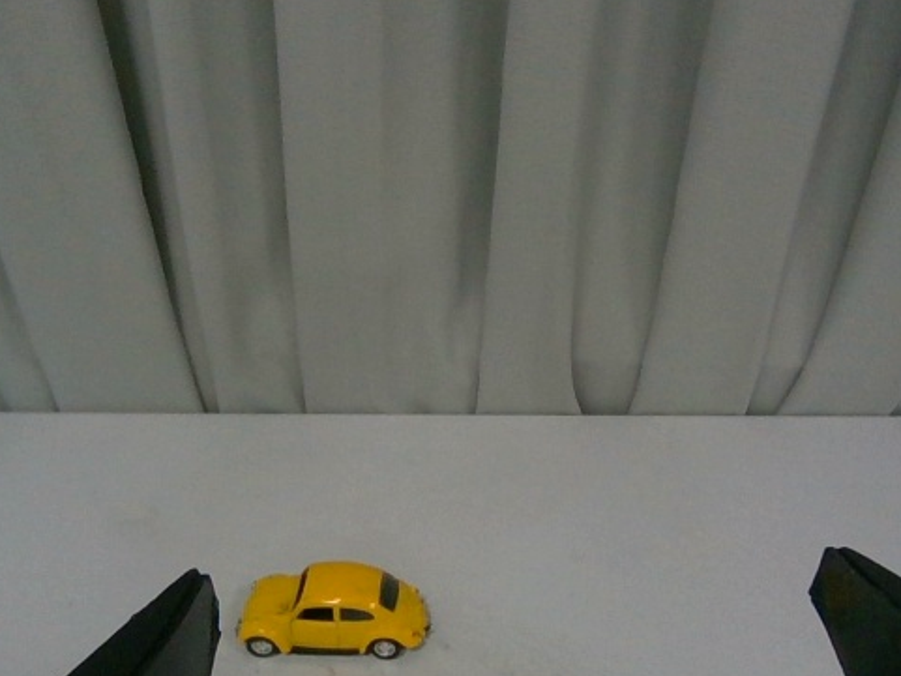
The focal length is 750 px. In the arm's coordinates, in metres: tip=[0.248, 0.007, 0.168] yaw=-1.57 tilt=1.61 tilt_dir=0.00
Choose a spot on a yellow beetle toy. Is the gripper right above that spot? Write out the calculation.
Yellow beetle toy: pixel (334, 609)
Where the gripper would land: below the picture
Gap right in the picture ≈ -0.057 m
Gap up in the picture ≈ 0.200 m
Picture right, in the arm's axes = (cos(yaw), sin(yaw)) = (cos(-1.57), sin(-1.57)) = (0.001, -1.000)
Picture up, in the arm's axes = (-sin(yaw), cos(yaw)) = (1.000, 0.001)
Move = gap right * picture right + gap up * picture up = -0.057 * (0.001, -1.000) + 0.200 * (1.000, 0.001) = (0.200, 0.057) m
Target = tip + move = (0.248, 0.007) + (0.200, 0.057) = (0.448, 0.064) m
Distance to move = sqrt(0.200^2 + 0.057^2) = 0.208 m
Lined up (within 0.02 m)? 0.208 >= 0.02, so no
